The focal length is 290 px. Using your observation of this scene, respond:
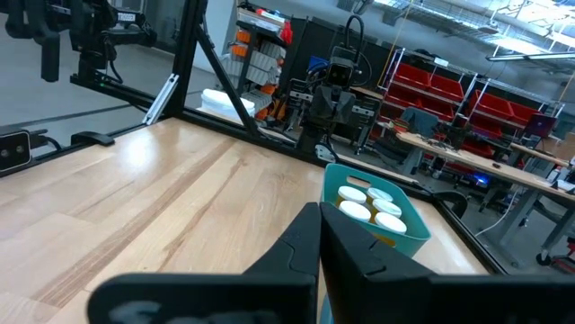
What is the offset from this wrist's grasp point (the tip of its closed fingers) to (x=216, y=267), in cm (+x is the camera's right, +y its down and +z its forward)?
(-9.1, 9.7, 21.1)

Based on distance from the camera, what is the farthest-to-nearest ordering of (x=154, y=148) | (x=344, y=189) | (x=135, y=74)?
(x=135, y=74), (x=154, y=148), (x=344, y=189)

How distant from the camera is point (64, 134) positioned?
7.329 ft

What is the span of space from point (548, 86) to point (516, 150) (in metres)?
1.829

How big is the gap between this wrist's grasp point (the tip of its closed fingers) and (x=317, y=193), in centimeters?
49.3

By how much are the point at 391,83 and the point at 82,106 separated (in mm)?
3498

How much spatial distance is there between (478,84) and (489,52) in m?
0.882

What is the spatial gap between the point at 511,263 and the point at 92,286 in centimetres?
329.5

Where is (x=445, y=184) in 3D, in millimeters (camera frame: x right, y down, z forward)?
(1963, 271, 3629)

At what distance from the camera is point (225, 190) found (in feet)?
1.593

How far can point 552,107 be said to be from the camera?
3943 mm

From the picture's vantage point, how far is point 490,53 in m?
4.464

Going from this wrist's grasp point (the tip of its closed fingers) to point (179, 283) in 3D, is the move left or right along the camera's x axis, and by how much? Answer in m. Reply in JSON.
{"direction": "left", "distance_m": 0.024}

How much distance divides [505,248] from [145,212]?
3477 mm

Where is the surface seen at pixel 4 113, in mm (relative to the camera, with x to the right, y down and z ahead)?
(-2156, -375, 2184)

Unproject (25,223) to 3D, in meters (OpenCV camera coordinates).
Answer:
(-0.269, 0.061, 0.293)

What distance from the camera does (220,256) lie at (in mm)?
340

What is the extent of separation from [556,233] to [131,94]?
375.4 cm

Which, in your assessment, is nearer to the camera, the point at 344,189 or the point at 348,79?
the point at 344,189

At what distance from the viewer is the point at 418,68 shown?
3.762m

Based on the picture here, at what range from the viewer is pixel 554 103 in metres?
3.934

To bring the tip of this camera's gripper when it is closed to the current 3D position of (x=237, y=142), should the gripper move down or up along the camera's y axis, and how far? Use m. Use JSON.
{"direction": "up", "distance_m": 0.070}

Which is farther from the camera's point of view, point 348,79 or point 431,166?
point 431,166

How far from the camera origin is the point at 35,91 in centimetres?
275.0

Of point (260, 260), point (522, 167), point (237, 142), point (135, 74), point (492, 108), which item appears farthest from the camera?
point (492, 108)

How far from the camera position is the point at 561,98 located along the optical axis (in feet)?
13.377

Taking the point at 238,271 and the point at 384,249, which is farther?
the point at 238,271
